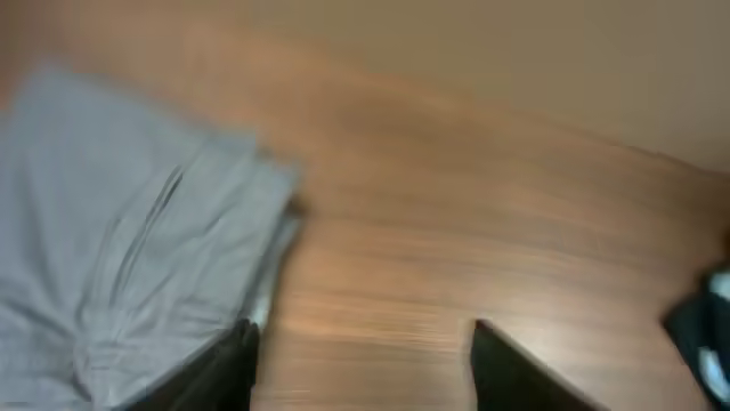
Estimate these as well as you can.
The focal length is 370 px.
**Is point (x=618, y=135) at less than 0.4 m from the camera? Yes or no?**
no

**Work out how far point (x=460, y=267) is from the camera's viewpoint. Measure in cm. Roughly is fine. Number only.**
49

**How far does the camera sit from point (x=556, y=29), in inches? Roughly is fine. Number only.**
18

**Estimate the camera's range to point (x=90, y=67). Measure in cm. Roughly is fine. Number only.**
43

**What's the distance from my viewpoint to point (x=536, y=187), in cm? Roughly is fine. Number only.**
58

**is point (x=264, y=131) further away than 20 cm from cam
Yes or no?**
yes

